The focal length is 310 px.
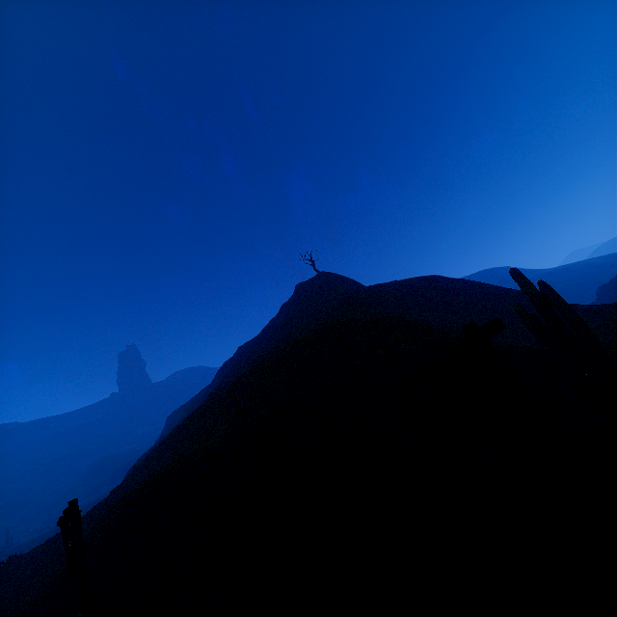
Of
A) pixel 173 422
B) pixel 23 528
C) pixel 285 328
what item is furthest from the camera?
pixel 23 528

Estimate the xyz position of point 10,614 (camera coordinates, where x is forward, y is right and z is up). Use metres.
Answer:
(15.21, -14.71, -15.09)

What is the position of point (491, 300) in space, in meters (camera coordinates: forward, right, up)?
(27.66, 16.38, 0.73)

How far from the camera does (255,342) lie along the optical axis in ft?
132

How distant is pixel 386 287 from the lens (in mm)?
29203

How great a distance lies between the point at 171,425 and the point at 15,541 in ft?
144

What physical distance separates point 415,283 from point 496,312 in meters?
8.31

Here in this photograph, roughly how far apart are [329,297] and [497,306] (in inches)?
636

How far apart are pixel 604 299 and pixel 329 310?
72539 mm

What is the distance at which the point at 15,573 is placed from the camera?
19031mm

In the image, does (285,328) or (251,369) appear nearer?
(251,369)

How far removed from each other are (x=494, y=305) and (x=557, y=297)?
17982mm

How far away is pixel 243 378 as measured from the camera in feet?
55.7

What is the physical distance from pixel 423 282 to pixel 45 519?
98.9 meters

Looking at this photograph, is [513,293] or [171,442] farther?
[513,293]

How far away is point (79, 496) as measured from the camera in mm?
79125

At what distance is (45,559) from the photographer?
19.2 m

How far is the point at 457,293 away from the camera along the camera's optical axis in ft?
95.8

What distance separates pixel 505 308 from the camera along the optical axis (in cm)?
2494

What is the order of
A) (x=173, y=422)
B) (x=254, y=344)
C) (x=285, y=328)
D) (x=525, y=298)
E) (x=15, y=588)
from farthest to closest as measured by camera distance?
(x=173, y=422), (x=254, y=344), (x=285, y=328), (x=525, y=298), (x=15, y=588)

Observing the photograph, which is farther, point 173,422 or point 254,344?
point 173,422

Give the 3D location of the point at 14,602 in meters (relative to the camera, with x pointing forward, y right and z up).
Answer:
(16.25, -15.46, -15.46)

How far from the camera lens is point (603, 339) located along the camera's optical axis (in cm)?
1526
